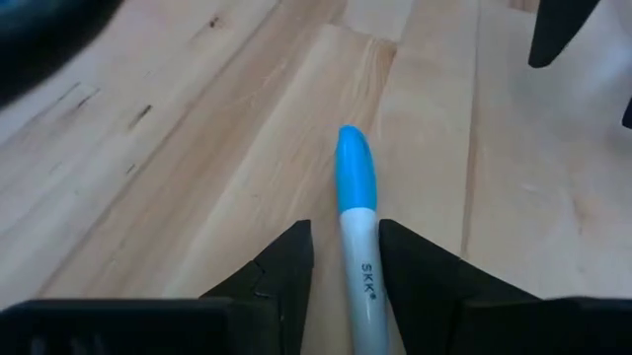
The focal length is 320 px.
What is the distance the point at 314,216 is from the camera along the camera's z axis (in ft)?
0.36

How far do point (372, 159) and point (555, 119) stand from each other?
9.7cm

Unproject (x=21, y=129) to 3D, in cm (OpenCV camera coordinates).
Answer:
(-11.1, -1.9, 11.9)

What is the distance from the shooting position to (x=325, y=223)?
4.26 inches

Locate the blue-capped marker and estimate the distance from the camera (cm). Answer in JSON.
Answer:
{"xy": [355, 211], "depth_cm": 10.1}

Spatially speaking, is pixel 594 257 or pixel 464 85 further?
pixel 464 85

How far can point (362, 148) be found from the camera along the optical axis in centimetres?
11.5

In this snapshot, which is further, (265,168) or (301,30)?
(301,30)

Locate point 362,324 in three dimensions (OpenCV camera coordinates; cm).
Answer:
(1.2, 3.9, 8.6)

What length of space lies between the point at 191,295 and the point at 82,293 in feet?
0.10

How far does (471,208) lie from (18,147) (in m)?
0.17

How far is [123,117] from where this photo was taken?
126mm

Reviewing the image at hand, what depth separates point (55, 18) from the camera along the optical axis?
6.18 inches

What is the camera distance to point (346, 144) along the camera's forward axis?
116 mm

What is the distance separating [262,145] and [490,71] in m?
0.12

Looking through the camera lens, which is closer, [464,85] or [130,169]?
[130,169]

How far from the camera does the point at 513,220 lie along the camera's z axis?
0.377 ft

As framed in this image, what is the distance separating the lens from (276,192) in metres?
0.11

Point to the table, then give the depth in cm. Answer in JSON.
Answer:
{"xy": [179, 168], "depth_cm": 11.5}
